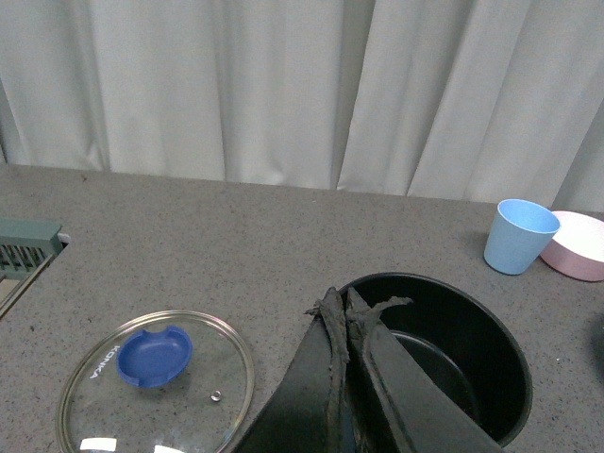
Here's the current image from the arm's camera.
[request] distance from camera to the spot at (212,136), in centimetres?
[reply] It's about 61.3cm away.
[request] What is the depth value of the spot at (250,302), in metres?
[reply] Roughly 0.439m.
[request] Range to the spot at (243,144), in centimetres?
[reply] Close to 62.9cm.
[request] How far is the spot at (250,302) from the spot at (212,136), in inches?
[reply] Close to 12.1in.
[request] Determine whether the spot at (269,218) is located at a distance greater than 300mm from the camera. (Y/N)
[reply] Y.
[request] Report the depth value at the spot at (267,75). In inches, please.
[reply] Estimated at 21.9in.
